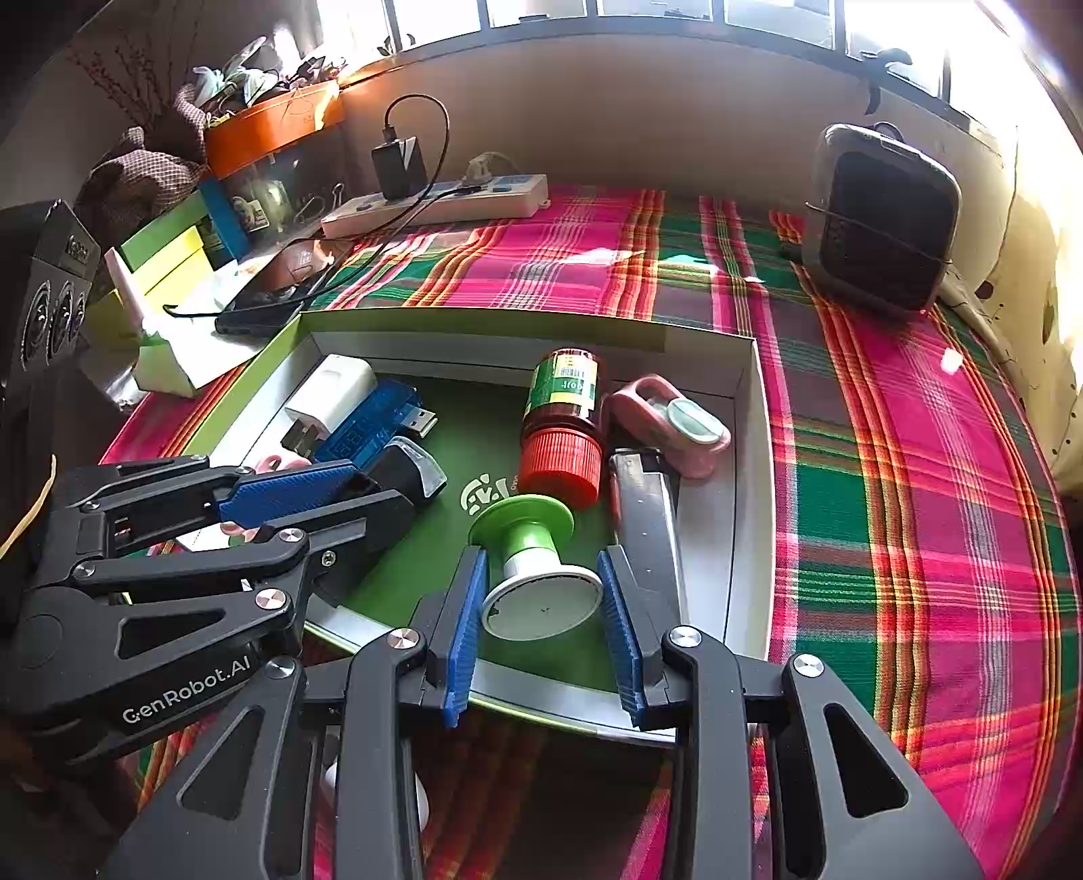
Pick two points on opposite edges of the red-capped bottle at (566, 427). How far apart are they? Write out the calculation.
True size ~ 2.7 cm
Edges: (522, 424), (600, 430)
Size in the image = sqrt((600 - 522)**2 + (430 - 424)**2) = 78 px
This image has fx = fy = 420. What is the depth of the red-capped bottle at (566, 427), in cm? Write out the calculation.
Distance from the camera = focal length * true size / size in the image = 420 * 2.7 / 78 = 14.5 cm
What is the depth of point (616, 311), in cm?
22.8
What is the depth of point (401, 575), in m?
0.14
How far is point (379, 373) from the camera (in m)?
0.21
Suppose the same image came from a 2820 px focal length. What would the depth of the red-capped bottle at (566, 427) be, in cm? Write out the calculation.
Distance from the camera = focal length * true size / size in the image = 2820 * 2.7 / 78 = 97.6 cm
